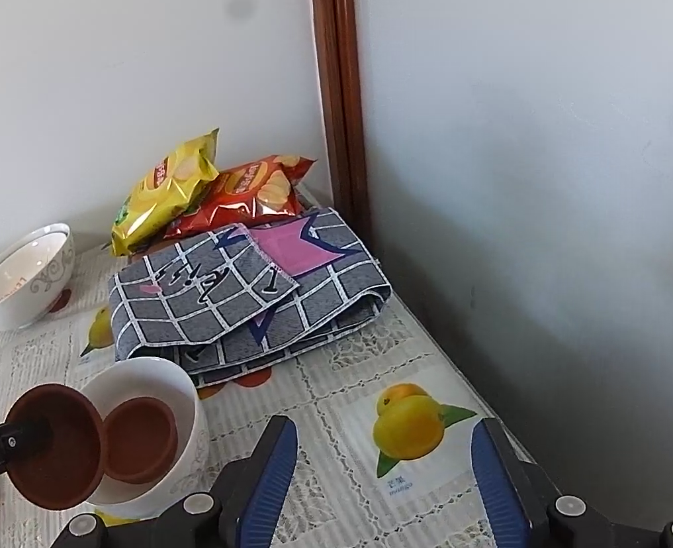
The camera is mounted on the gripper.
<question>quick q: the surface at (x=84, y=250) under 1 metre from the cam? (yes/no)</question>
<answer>yes</answer>
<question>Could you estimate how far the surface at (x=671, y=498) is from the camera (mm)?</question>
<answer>229 millimetres</answer>
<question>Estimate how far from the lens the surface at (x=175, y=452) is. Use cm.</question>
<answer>25 centimetres</answer>
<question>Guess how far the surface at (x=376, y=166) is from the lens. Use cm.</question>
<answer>63 centimetres</answer>
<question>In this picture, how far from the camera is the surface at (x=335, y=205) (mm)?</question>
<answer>728 millimetres</answer>
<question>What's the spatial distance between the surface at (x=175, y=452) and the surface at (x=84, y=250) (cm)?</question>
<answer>50 centimetres</answer>
